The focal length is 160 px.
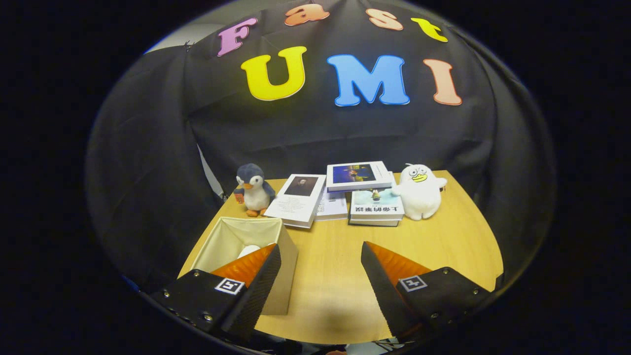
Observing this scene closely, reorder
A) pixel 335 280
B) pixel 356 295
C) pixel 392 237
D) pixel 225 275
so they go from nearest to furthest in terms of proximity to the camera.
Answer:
pixel 225 275 < pixel 356 295 < pixel 335 280 < pixel 392 237

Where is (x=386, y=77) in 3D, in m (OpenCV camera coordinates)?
(0.306, -0.561, 0.536)

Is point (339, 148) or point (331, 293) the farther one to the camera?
point (339, 148)

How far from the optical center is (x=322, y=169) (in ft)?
3.011

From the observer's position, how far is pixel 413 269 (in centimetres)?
8.2

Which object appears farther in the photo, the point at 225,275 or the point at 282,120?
the point at 282,120

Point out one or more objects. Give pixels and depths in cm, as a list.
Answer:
- grey-and-white penguin plush (253, 190): 57.1 cm
- white duck-like plush (419, 191): 44.5 cm
- thinner white booklet (333, 207): 57.1 cm
- pale cover (375, 207): 48.0 cm
- wooden tabletop (335, 266): 39.9 cm
- storage box (288, 256): 36.8 cm

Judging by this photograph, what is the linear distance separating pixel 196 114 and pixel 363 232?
1182 millimetres

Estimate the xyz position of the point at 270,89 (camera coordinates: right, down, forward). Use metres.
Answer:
(-0.244, -0.532, 0.645)

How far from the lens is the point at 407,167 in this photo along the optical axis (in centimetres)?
51.0

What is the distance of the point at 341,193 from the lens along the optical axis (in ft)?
2.095

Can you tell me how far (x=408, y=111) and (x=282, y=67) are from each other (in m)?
0.658

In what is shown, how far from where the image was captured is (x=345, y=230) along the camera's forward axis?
50.2cm

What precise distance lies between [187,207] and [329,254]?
0.968 m

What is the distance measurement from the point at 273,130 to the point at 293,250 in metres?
0.681

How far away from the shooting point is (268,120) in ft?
2.480

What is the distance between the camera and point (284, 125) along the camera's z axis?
2.535 feet

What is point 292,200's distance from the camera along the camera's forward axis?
0.582 meters
